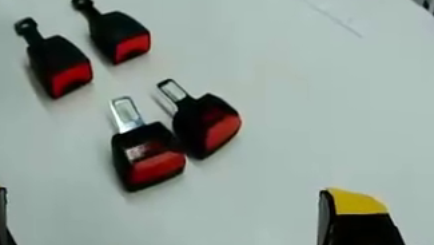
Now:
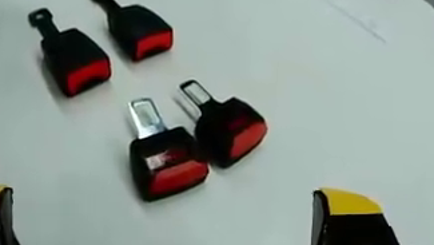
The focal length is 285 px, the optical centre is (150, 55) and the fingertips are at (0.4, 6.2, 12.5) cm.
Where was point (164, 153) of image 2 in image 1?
[142, 145]
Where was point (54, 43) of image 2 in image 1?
[39, 49]
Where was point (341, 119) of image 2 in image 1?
[318, 113]
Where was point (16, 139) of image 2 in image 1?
[6, 140]
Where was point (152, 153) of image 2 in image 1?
[132, 145]
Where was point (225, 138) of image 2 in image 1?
[200, 131]
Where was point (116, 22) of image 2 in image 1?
[97, 28]
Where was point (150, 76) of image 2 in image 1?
[129, 77]
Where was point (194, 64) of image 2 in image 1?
[171, 65]
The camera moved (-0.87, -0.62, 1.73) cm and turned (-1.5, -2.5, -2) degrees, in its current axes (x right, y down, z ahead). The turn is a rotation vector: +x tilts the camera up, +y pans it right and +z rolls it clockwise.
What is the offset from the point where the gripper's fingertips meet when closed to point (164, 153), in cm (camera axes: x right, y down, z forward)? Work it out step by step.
Match in image 1: (142, 145)
Lens distortion: small
Corrected for the turn = (142, 145) rotated by (1.5, 2.5, 2) degrees = (151, 137)
Shift in y = 137 - 153 = -16 px
Pixels from centre = 137 - 55 = 82 px
Depth = (focal length · move down - pixels from centre · move ahead) / shift = (285 · (-0.62) - 82 · 1.73) / (-16) = (-176.7 - 141.86) / (-16) = -318.56 / (-16) = 19.9 cm
Right of the camera ≈ 1.0 cm
Down from the camera ≈ 7.1 cm
Offset = (right, down, depth) - fingertips = (1.0, 7.1, 19.9) - (0.4, 6.2, 12.5) = (0.6, 0.9, 7.4) cm
Between the fingers? no
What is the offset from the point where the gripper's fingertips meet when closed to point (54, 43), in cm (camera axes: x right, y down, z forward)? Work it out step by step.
Match in image 1: (39, 49)
Lens distortion: small
Corrected for the turn = (39, 49) rotated by (1.5, 2.5, 2) degrees = (53, 38)
Shift in y = 38 - 43 = -5 px, too small to triangulate
Estimated depth ≈ 27.5 cm
Right of the camera ≈ -9.7 cm
Down from the camera ≈ -1.2 cm
Offset = (right, down, depth) - fingertips = (-9.7, -1.2, 27.5) - (0.4, 6.2, 12.5) = (-10.1, -7.4, 15.0) cm
Between the fingers? no
